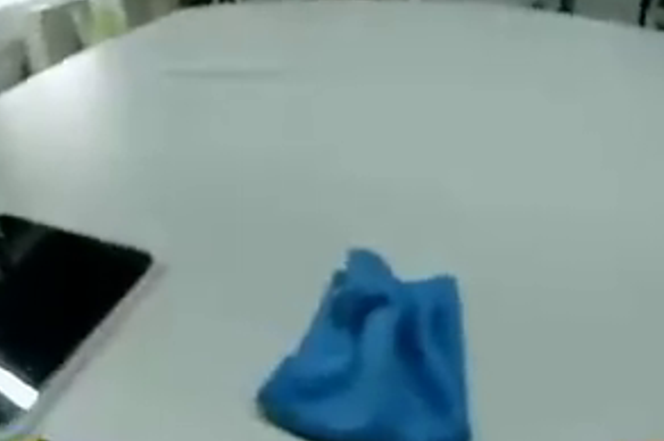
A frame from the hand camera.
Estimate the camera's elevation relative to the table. roughly 193 mm
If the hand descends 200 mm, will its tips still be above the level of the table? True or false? false
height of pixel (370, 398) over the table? roughly 15 mm
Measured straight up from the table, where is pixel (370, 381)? roughly 15 mm
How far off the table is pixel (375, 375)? roughly 15 mm
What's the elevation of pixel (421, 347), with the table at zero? roughly 16 mm
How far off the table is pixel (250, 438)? roughly 0 mm
